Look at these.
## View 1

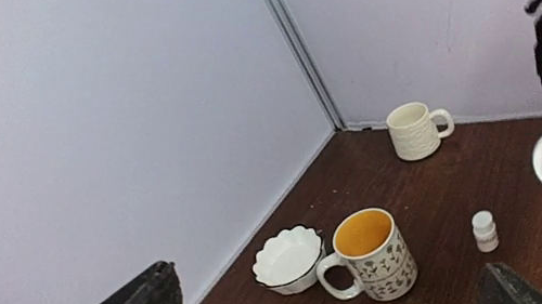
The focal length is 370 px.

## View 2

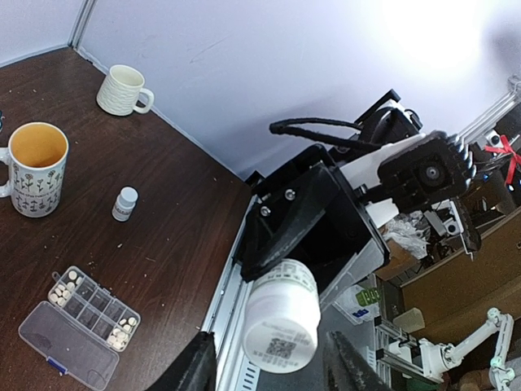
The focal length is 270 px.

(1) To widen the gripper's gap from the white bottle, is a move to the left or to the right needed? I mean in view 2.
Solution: right
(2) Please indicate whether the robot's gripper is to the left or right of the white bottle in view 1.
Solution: left
